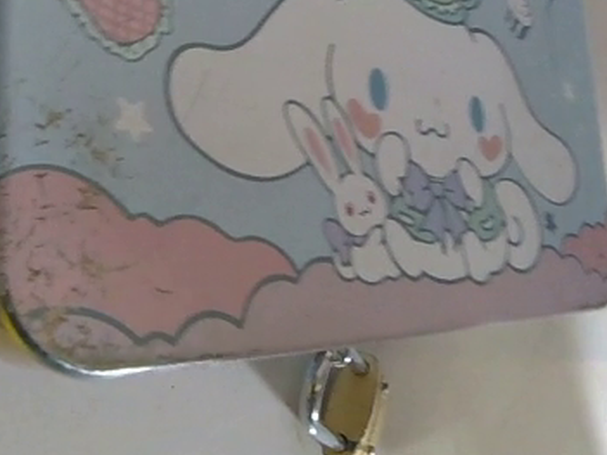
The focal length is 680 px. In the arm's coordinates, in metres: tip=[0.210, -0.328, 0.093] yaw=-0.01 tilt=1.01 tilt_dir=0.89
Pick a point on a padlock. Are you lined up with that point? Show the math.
Padlock: at (346, 410)
Spot straight below the gripper: (24, 382)
Gap right in the image: about 0.085 m
Gap up in the image: about -0.011 m
Image right, in the arm's axes = (cos(yaw), sin(yaw)) = (cos(-0.01), sin(-0.01)) = (1.000, -0.010)
Image up, in the arm's axes = (-sin(yaw), cos(yaw)) = (0.010, 1.000)
Move = gap right * image right + gap up * image up = 0.085 * (1.000, -0.010) + (-0.011) * (0.010, 1.000) = (0.085, -0.012) m
Goal = tip + move = (0.210, -0.328) + (0.085, -0.012) = (0.295, -0.340) m
Distance to move = sqrt(0.085^2 + (-0.012)^2) = 0.086 m
Lined up (within 0.02 m)? 0.086 >= 0.02, so no
